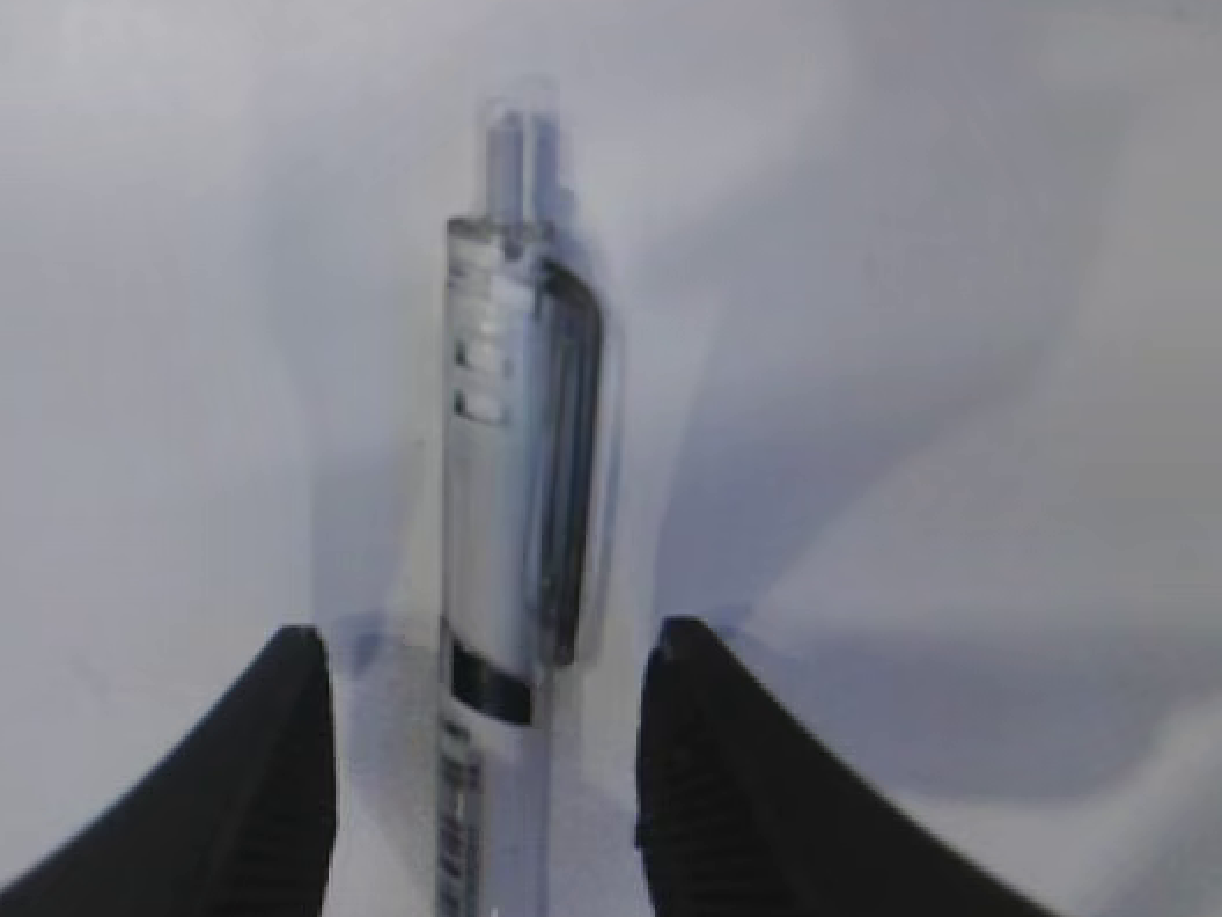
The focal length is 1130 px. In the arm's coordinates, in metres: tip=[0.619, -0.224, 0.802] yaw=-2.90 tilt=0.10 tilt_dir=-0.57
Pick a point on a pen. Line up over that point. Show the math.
Pen: at (510, 577)
Spot straight below the gripper: (480, 654)
Offset right in the picture ≈ 0.003 m
Offset up in the picture ≈ 0.011 m
Picture right, in the arm's axes = (cos(yaw), sin(yaw)) = (cos(-2.90), sin(-2.90)) = (-0.971, -0.239)
Picture up, in the arm's axes = (-sin(yaw), cos(yaw)) = (0.239, -0.971)
Move = offset right × picture right + offset up × picture up = 0.003 × (-0.971, -0.239) + 0.011 × (0.239, -0.971) = (0.000, -0.011) m
Goal = tip + move = (0.619, -0.224) + (0.000, -0.011) = (0.619, -0.235) m
Distance to move = √(0.000² + (-0.011)²) = 0.011 m
Lined up to begin with (within 0.02 m)? 0.011 < 0.02, so yes
